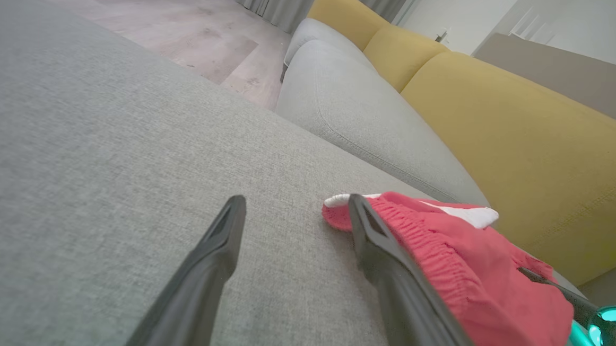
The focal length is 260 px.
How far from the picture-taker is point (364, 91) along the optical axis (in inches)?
30.00

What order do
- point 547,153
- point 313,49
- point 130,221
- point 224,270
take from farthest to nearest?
point 313,49 > point 547,153 > point 130,221 > point 224,270

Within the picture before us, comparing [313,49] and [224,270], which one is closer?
[224,270]

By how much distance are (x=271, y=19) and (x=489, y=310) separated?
3631 millimetres

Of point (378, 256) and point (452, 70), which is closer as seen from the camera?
point (378, 256)

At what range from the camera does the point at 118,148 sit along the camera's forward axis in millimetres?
134

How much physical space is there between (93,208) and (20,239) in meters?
0.03

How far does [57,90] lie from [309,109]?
0.46m

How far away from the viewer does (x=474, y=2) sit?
1859 mm

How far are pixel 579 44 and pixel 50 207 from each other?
209.3cm

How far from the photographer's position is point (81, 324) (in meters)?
0.07

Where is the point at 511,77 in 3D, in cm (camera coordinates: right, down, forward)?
(72.8, -34.5, 94.9)

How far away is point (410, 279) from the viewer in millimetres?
70

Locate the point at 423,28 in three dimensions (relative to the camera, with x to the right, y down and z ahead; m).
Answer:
(1.037, -1.296, 2.386)

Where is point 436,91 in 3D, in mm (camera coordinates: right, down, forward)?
(595, -376, 1235)

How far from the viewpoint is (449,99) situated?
44.35 inches

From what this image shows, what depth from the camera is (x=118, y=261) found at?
94mm

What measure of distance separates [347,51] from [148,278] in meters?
1.53

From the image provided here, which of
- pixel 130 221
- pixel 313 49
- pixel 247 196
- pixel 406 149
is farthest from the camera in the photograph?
pixel 313 49

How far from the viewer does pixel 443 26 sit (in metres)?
2.09

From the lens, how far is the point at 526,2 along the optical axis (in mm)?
1475

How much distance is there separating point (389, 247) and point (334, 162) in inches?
7.72
